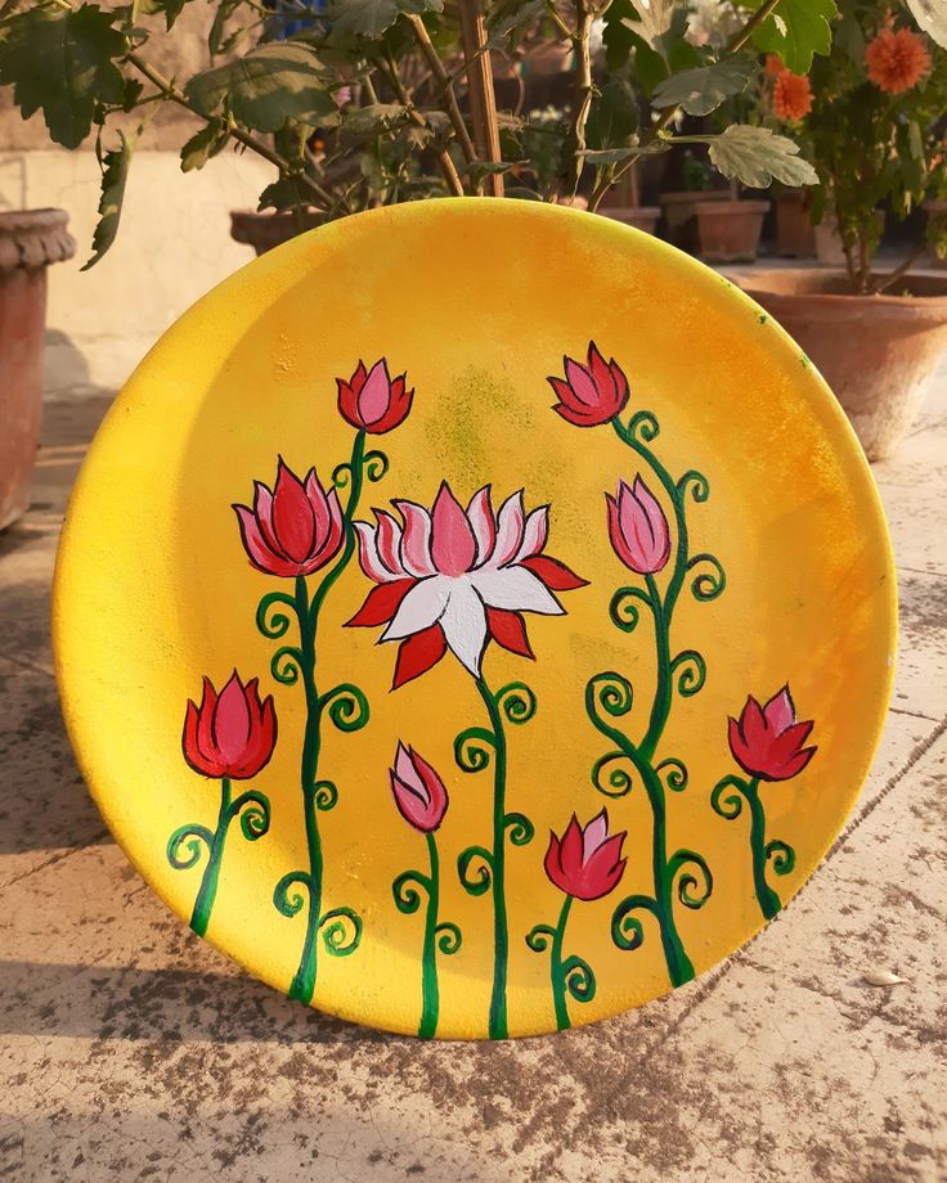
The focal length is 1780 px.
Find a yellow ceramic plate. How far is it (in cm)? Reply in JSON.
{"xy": [474, 619], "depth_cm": 57.3}
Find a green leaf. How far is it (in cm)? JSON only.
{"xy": [266, 88], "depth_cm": 62.4}
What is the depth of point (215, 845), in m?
0.57
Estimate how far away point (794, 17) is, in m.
0.66
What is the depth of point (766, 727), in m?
0.56
